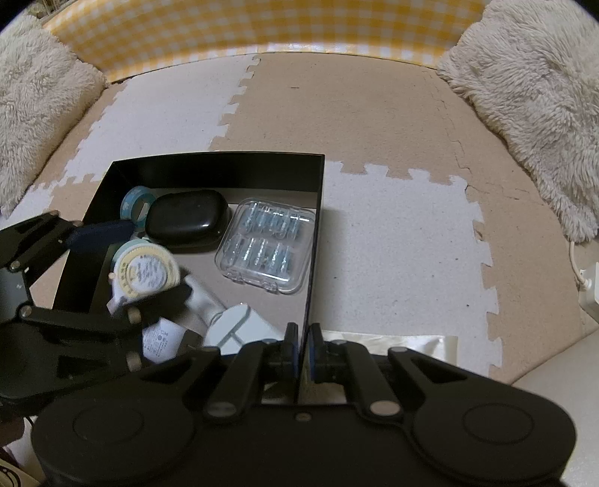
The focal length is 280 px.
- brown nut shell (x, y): Not visible
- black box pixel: <225, 164>
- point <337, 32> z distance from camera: 35 cm
